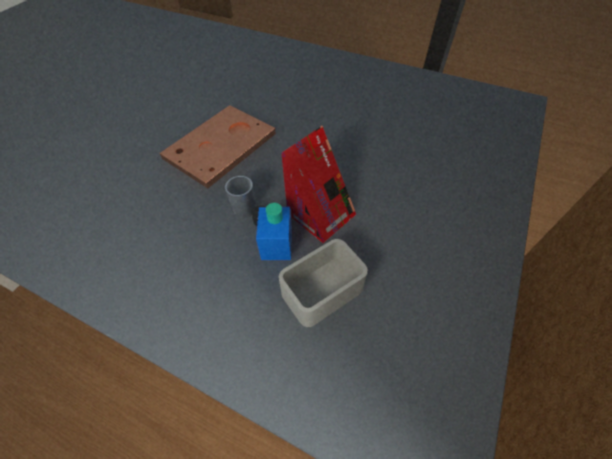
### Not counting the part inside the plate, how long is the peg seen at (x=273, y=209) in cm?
approximately 2 centimetres

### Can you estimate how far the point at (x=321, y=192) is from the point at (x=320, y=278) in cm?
approximately 14 centimetres

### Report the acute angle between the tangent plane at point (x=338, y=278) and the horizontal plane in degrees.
approximately 0 degrees

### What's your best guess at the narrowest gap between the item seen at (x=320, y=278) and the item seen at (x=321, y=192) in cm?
approximately 3 centimetres

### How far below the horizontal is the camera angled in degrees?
approximately 54 degrees

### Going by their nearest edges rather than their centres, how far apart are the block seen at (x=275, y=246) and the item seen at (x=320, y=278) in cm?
approximately 4 centimetres

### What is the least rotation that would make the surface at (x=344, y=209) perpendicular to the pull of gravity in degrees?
approximately 59 degrees

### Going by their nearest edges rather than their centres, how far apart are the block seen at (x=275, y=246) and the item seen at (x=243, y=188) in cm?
approximately 4 centimetres

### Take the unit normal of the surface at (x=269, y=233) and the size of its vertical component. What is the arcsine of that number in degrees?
approximately 88 degrees

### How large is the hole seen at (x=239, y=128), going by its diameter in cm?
approximately 5 centimetres

